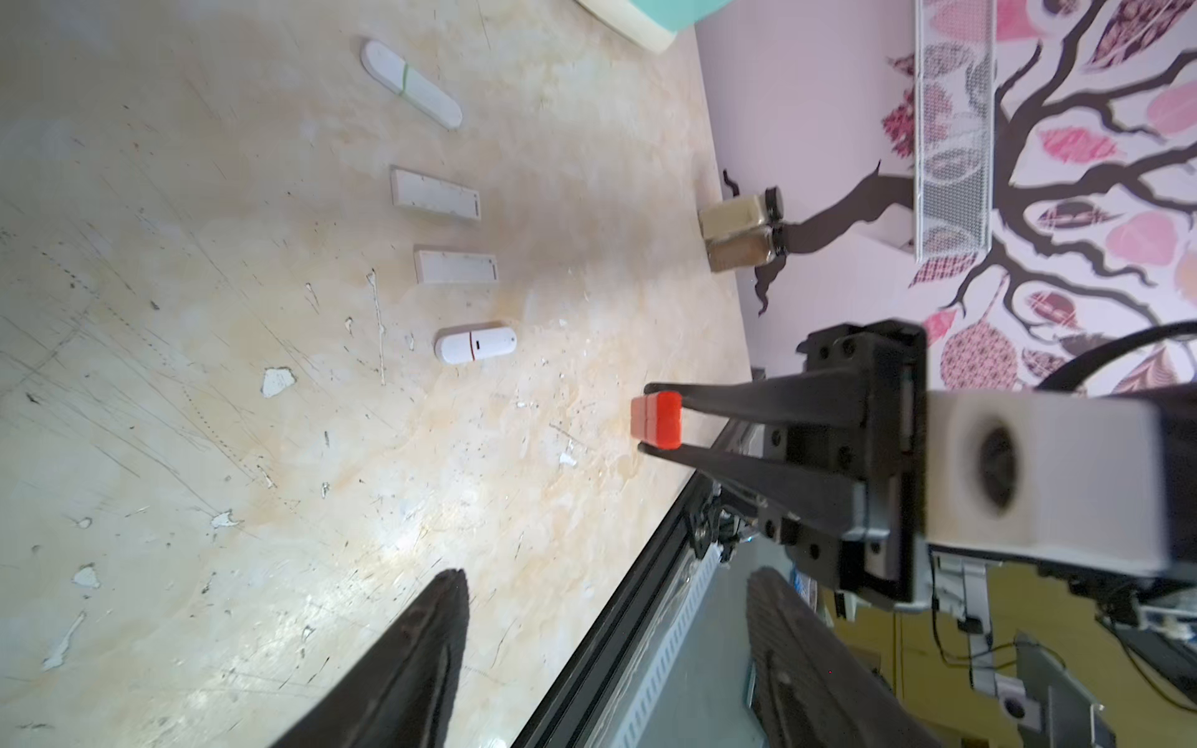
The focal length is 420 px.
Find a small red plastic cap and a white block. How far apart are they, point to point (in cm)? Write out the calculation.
Small red plastic cap: at (654, 409), depth ≈ 15.3 cm
White block: at (418, 191), depth ≈ 24.2 cm
Gap in the image plane ≈ 16.6 cm
Depth gap = 24.2 − 15.3 = 8.9 cm
Straight-line distance = √(gap in the image plane² + depth gap²) = √(16.6² + 8.9²) = 18.8 cm
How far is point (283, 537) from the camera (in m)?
0.185
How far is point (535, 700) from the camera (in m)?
0.297
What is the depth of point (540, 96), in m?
0.343
